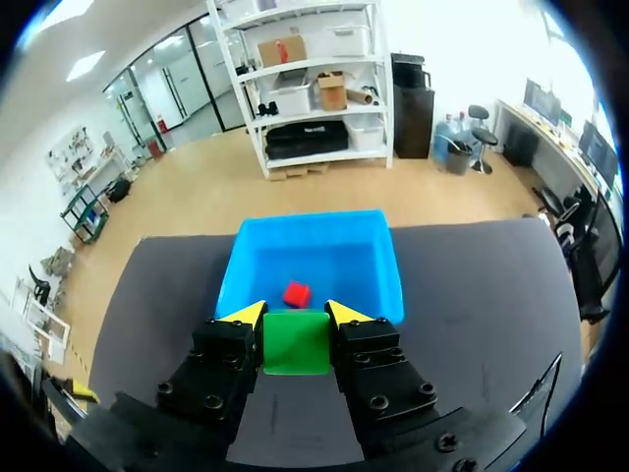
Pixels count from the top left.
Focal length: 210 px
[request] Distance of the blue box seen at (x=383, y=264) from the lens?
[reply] 11.0 in.
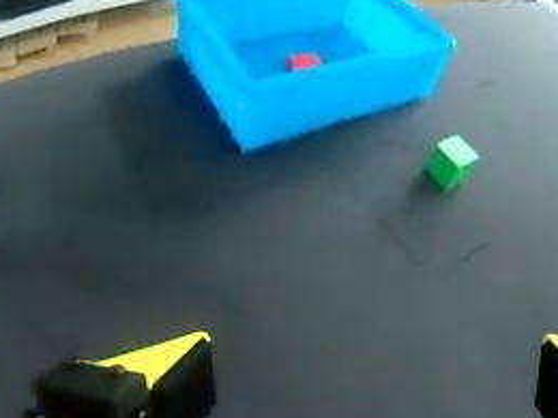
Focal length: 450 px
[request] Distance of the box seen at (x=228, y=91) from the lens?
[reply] 13.5 in.
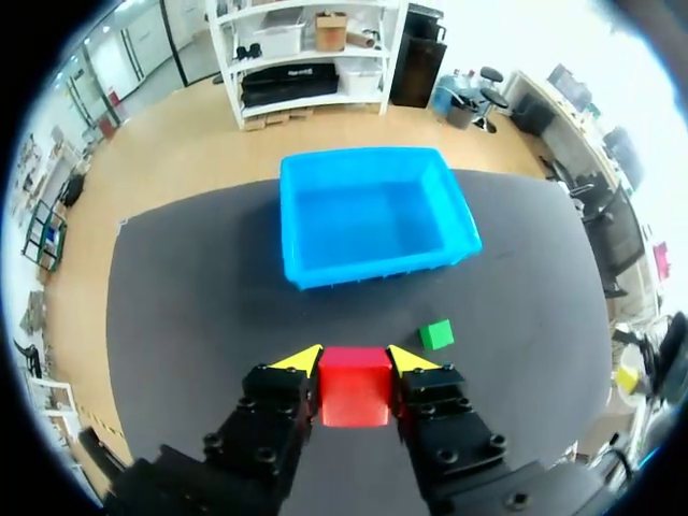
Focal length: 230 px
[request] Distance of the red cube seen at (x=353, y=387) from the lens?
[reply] 3.6 in.
